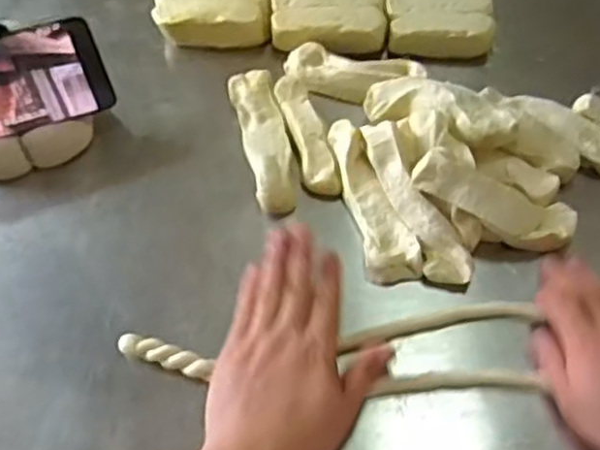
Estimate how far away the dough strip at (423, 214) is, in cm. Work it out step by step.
Edge pixels: (379, 123), (457, 287)
Actual size ≈ 14.7 cm
Size in pixels = √((457 - 379)² + (287 - 123)²) = 182 px
Focal length ≈ 710 px
Distance = focal length × actual size / size in pixels = 710 × 14.7 / 182 = 57.3 cm
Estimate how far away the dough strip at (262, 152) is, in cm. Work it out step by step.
Edge pixels: (246, 72), (284, 216)
Actual size ≈ 13.0 cm
Size in pixels = √((284 - 246)² + (216 - 72)²) = 149 px
Distance = focal length × actual size / size in pixels = 710 × 13.0 / 149 = 61.9 cm
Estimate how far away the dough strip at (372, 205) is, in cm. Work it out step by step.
Edge pixels: (348, 120), (397, 283)
Actual size ≈ 14.0 cm
Size in pixels = √((397 - 348)² + (283 - 120)²) = 170 px
Distance = focal length × actual size / size in pixels = 710 × 14.0 / 170 = 58.5 cm
